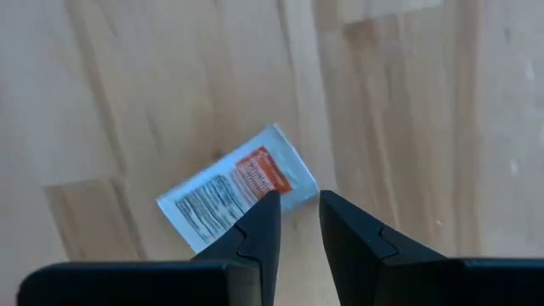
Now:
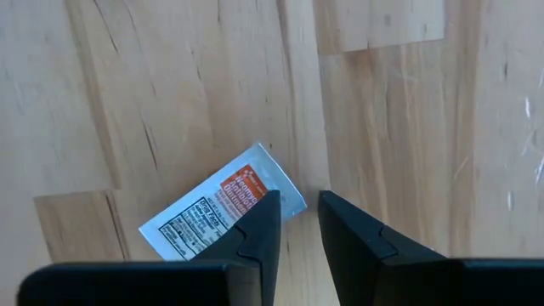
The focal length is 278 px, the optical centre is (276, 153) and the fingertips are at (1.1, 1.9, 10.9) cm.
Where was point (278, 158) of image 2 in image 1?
[289, 139]
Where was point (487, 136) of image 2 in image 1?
[488, 102]
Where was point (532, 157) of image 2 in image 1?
[533, 121]
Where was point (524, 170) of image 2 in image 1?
[525, 135]
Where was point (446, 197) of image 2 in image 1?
[450, 166]
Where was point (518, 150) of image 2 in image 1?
[522, 115]
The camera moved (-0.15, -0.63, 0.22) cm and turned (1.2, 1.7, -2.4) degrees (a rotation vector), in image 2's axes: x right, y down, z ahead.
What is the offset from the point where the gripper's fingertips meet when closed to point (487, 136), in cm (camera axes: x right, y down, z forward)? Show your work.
Match in image 1: (488, 102)
Lens distortion: small
Corrected for the turn = (488, 102) rotated by (-1.2, -1.7, 2.4) degrees = (476, 118)
Disparity in y = 118 − 136 = -18 px
Pixels from centre = 118 − 153 = -35 px
Depth = (focal length × move down − pixels from centre × move ahead) / disparity = (278 × (-0.63) − (-35) × 0.22) / (-18) = (-175.14 − (-7.7)) / (-18) = -167.44 / (-18) = 9.3 cm
Right of the camera ≈ 7.2 cm
Down from the camera ≈ -0.6 cm
Offset = (right, down, depth) − fingertips = (7.2, -0.6, 9.3) − (1.1, 1.9, 10.9) = (6.1, -2.5, -1.6) cm
Between the fingers? no
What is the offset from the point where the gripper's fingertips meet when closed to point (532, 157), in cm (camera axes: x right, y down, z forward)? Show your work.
Match in image 1: (533, 121)
Lens distortion: small
Corrected for the turn = (533, 121) rotated by (-1.2, -1.7, 2.4) degrees = (519, 138)
Disparity in y = 138 − 157 = -19 px
Pixels from centre = 138 − 153 = -15 px
Depth = (focal length × move down − pixels from centre × move ahead) / disparity = (278 × (-0.63) − (-15) × 0.22) / (-19) = (-175.14 − (-3.3)) / (-19) = -171.84 / (-19) = 9.0 cm
Right of the camera ≈ 8.5 cm
Down from the camera ≈ 0.1 cm
Offset = (right, down, depth) − fingertips = (8.5, 0.1, 9.0) − (1.1, 1.9, 10.9) = (7.4, -1.8, -1.9) cm
Between the fingers? no
